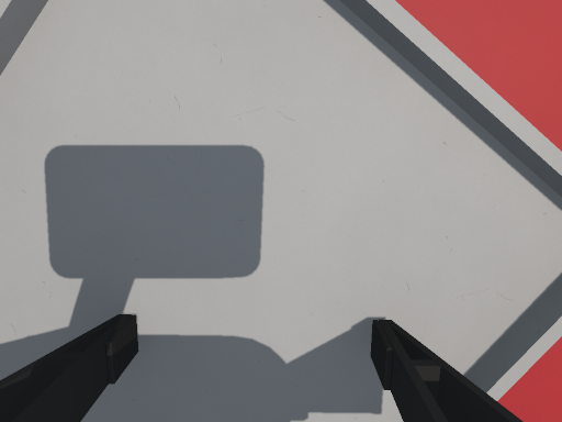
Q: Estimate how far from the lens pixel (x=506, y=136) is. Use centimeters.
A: 9.9 cm from the camera.
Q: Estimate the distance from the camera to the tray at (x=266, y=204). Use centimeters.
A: 10.8 cm or so.
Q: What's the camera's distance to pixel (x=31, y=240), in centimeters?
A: Around 10.9 cm.
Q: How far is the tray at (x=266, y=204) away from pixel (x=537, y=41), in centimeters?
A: Best guess: 9.4 cm.
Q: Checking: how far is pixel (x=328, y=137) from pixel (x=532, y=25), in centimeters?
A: Around 6.8 cm.
